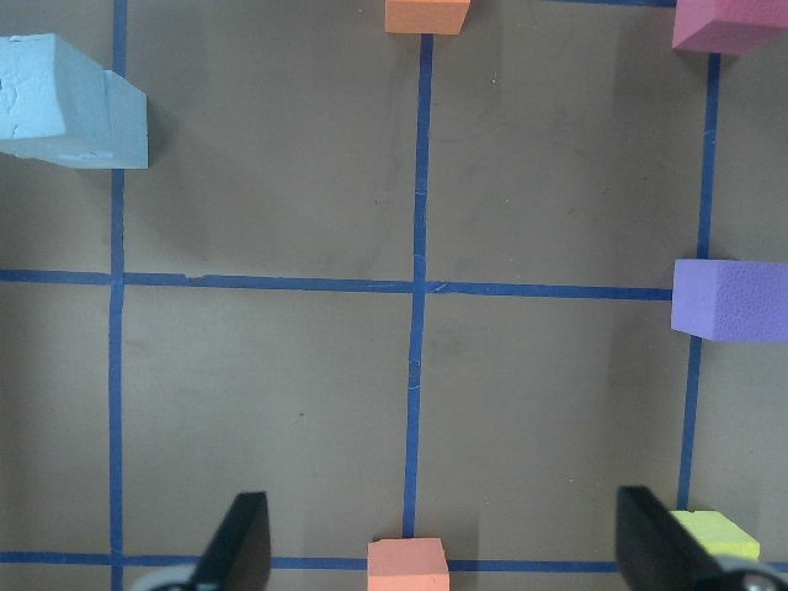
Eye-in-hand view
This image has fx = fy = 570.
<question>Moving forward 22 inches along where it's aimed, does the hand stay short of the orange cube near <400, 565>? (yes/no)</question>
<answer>No.</answer>
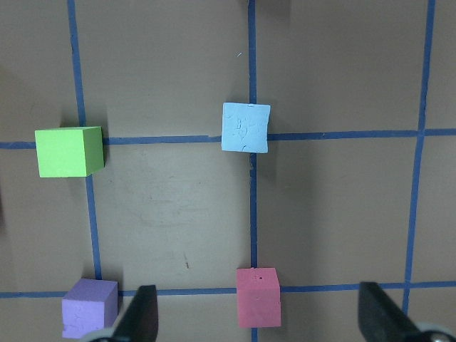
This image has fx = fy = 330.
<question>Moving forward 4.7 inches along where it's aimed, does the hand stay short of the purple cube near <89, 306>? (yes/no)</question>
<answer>Yes.</answer>
